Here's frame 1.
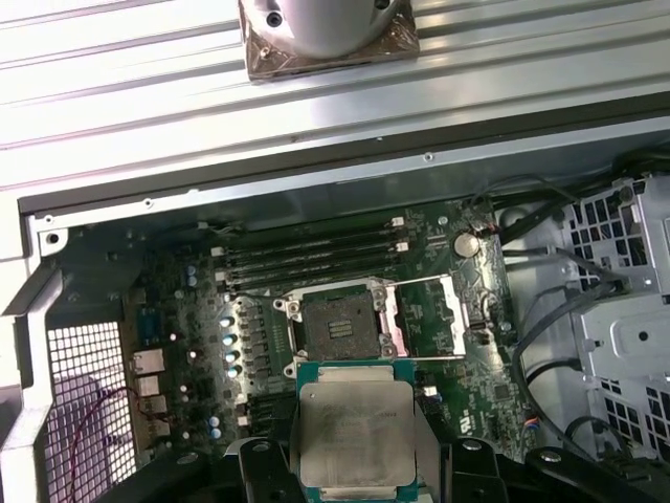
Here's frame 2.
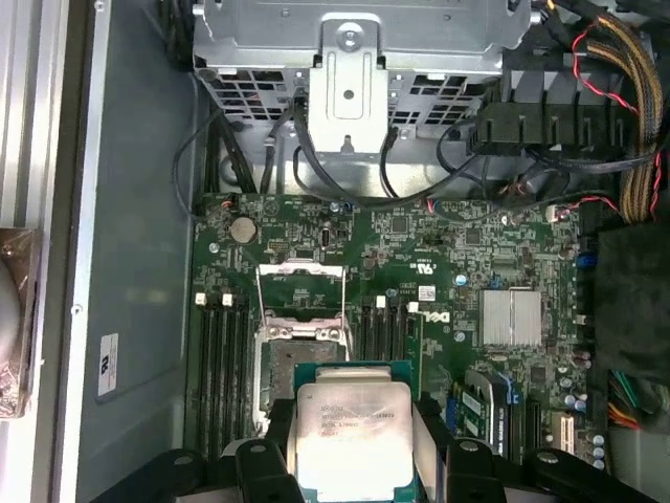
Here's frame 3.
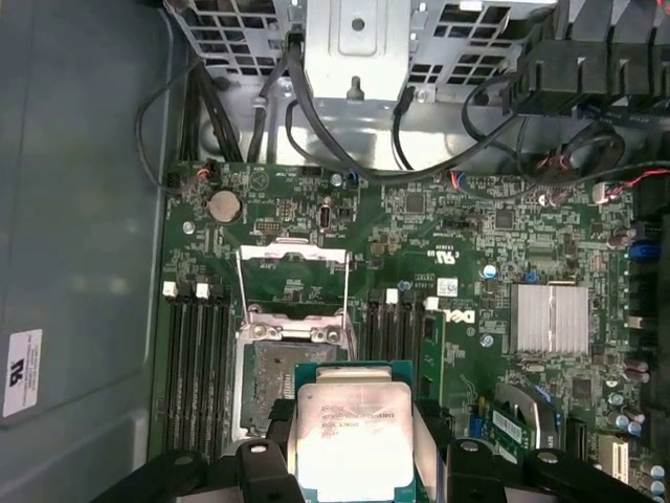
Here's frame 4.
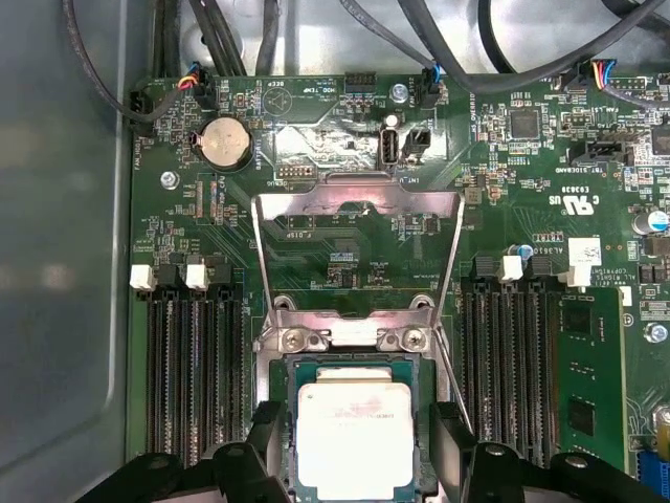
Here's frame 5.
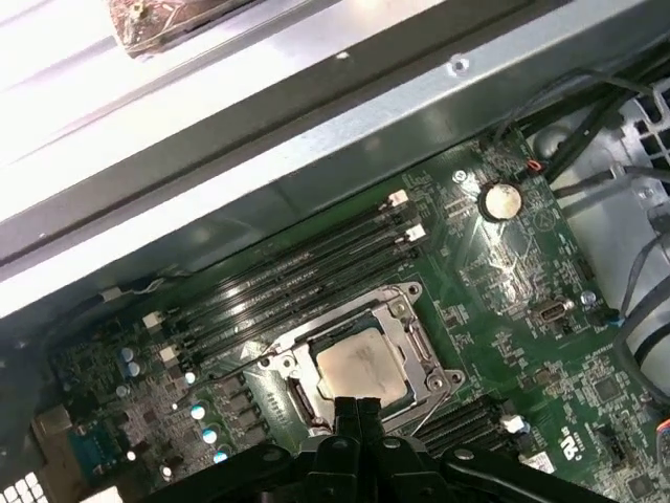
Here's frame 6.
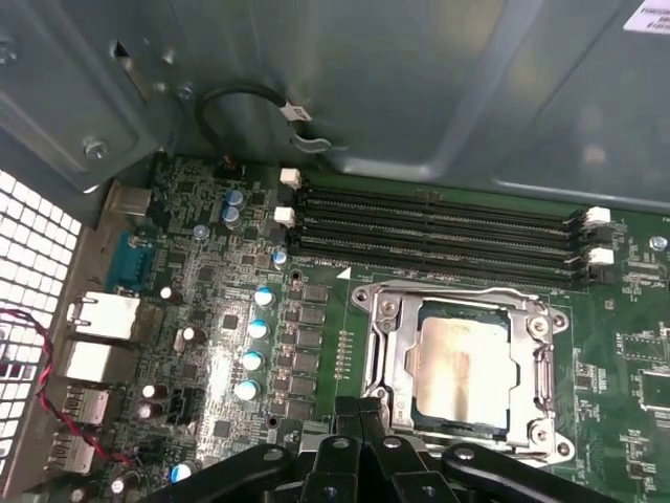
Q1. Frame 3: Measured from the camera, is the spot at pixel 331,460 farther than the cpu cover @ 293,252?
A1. no

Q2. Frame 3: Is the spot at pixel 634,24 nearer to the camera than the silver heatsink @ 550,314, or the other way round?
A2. the spot at pixel 634,24

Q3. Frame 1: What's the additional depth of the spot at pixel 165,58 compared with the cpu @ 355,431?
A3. 23.1 cm

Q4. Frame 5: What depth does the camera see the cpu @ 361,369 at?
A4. 22.8 cm

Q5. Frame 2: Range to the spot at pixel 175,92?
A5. 29.0 cm

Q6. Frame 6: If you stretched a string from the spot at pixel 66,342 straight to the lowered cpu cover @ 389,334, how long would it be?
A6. 13.2 cm

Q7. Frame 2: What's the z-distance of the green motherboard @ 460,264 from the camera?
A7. 32.5 cm

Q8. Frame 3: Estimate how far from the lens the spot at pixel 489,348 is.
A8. 26.2 cm

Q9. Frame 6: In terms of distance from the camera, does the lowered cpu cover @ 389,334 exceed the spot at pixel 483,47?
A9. yes

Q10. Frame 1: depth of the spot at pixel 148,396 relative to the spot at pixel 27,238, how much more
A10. 11.8 cm

